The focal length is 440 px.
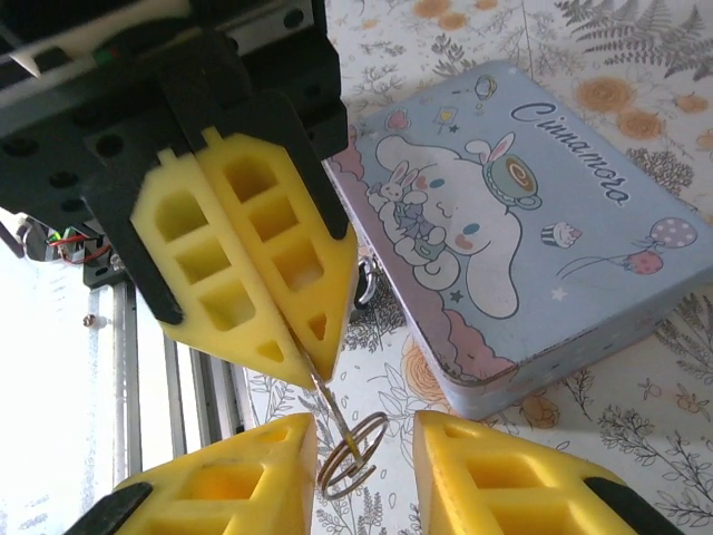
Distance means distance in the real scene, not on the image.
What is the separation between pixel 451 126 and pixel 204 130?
0.581 ft

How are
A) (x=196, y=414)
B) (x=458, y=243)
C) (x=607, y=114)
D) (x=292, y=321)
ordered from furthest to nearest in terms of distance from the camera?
(x=607, y=114)
(x=196, y=414)
(x=458, y=243)
(x=292, y=321)

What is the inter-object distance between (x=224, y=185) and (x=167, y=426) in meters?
0.23

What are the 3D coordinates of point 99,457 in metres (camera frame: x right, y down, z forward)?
(-0.163, 0.119, 0.269)

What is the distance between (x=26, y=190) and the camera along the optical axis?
10.8cm

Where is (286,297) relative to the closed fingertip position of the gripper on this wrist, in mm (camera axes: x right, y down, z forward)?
(-18, -29, 9)

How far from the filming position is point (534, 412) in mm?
226

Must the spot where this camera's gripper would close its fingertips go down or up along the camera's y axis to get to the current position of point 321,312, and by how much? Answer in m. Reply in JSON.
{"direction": "up", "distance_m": 0.025}

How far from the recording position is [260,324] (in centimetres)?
10.1

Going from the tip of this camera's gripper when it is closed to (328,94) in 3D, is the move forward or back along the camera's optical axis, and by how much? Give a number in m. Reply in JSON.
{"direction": "forward", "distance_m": 0.048}

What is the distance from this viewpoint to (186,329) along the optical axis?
0.324 ft

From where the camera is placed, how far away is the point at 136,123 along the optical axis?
4.00 inches

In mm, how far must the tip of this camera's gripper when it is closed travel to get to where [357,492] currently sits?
153

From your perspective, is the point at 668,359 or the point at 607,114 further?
the point at 607,114

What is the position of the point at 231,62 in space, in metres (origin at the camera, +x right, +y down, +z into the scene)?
(-0.031, -0.048, 0.103)

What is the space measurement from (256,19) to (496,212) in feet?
0.45

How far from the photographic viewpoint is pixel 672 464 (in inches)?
7.91

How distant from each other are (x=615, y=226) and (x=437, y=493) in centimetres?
16.5

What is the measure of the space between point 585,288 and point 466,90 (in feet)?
0.47

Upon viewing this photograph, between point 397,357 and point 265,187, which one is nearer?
point 265,187

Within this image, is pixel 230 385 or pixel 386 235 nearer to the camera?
pixel 386 235

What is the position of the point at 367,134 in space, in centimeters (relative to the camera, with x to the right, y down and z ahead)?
(0.4, -7.9, 25.8)

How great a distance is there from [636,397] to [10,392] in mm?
407

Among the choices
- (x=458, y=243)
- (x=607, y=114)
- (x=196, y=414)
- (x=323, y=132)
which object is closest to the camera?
(x=323, y=132)

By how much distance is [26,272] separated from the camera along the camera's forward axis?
37.9cm

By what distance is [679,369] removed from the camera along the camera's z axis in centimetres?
22.1

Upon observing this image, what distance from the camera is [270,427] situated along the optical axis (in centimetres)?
8.3
